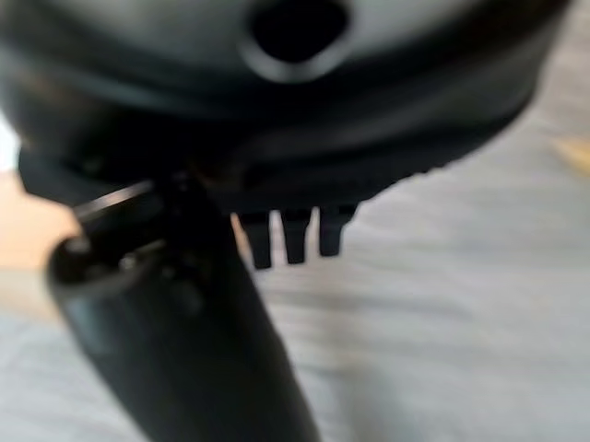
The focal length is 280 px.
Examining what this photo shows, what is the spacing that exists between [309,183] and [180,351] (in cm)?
5.1

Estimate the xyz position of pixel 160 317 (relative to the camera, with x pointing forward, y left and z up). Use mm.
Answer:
(62, 30, -19)

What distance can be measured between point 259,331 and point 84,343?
0.042 m

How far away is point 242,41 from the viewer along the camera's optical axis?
48 mm

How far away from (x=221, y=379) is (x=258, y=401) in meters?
0.017

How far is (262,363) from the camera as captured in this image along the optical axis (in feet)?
0.272

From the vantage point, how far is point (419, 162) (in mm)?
69

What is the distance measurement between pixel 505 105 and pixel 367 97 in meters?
0.036

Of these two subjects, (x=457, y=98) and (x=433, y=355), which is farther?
(x=433, y=355)

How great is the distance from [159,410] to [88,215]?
5.1cm

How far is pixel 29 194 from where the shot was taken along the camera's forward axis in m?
0.062

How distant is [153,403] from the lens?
0.069m

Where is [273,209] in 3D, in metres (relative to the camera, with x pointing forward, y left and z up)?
(0.081, 0.006, 0.006)

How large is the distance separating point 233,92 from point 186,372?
0.065 meters

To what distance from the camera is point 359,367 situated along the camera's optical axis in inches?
19.15

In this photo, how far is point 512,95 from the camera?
0.206ft

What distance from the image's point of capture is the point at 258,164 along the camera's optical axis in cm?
6.4

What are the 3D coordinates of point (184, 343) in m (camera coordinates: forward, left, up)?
(0.066, 0.026, -0.027)

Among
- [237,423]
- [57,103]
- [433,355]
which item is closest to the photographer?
[57,103]

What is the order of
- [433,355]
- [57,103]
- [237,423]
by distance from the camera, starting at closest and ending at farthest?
[57,103]
[237,423]
[433,355]

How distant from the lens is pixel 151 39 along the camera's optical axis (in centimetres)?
4.5

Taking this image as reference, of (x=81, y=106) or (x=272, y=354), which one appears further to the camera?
(x=272, y=354)

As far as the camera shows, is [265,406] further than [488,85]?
Yes
